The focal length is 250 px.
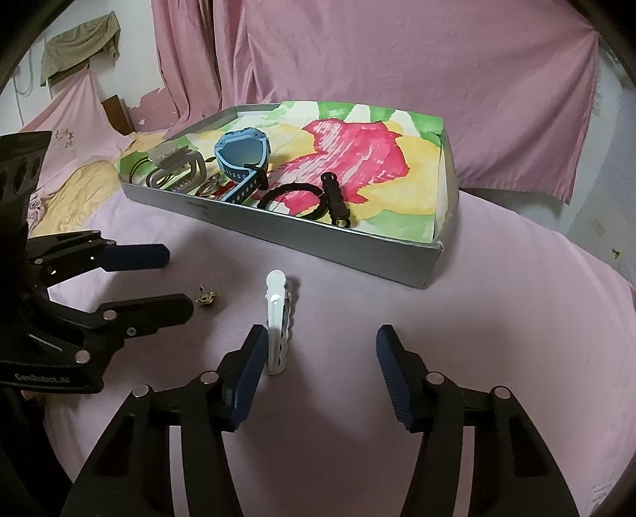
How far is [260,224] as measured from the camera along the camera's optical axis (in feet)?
0.491

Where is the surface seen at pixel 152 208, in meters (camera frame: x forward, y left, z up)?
(0.208, 0.175, 0.063)

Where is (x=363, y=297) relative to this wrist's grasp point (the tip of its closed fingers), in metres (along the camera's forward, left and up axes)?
(0.011, -0.024, 0.020)

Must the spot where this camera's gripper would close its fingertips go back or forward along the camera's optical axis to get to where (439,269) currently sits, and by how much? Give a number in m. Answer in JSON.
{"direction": "forward", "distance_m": 0.021}

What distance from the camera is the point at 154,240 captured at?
17.8 cm

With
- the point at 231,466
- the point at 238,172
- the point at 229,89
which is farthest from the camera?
the point at 229,89

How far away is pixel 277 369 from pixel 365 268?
0.249 feet

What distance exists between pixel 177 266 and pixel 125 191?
0.174 m

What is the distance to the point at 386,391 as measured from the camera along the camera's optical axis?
4.18 inches

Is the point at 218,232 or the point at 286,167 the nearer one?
the point at 218,232

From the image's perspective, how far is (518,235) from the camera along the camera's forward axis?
0.170 metres

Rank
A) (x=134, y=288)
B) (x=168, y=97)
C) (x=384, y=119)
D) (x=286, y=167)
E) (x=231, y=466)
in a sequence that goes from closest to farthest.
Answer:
(x=231, y=466)
(x=134, y=288)
(x=286, y=167)
(x=384, y=119)
(x=168, y=97)

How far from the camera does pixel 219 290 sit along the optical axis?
0.145 m

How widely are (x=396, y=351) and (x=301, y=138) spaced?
0.282 m

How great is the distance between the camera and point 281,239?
6.10 inches

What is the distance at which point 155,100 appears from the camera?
1.244 meters

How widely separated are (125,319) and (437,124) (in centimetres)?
35.8

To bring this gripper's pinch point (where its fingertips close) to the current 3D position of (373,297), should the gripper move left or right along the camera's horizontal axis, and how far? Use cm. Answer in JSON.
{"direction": "right", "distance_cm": 3.0}

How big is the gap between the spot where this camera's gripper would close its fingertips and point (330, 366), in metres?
0.019

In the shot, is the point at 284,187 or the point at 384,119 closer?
the point at 284,187

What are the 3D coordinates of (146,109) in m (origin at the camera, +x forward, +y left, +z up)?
(1.350, 1.474, 1.356)

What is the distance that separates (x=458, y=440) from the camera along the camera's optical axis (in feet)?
0.150

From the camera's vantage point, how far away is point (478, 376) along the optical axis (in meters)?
0.104

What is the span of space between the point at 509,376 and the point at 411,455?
7.4 centimetres

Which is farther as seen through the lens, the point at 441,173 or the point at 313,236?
the point at 441,173

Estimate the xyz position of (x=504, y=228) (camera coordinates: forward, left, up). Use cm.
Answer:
(17.5, -16.8, 3.6)

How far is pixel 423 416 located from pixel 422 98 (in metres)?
0.927
